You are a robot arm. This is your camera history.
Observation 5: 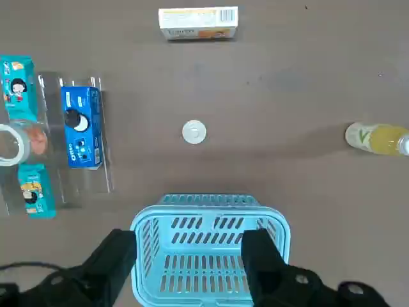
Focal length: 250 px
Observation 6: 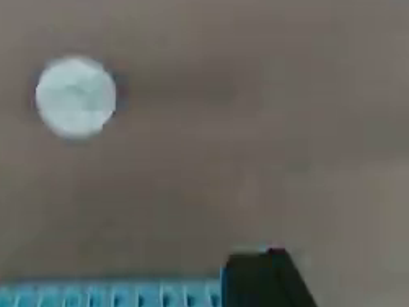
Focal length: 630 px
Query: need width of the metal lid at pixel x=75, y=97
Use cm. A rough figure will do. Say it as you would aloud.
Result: Six centimetres
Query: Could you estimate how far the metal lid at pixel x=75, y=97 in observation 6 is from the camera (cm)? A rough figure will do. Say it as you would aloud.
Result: Forty-seven centimetres
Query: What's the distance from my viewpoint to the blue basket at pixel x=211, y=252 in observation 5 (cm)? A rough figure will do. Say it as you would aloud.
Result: Sixty-eight centimetres
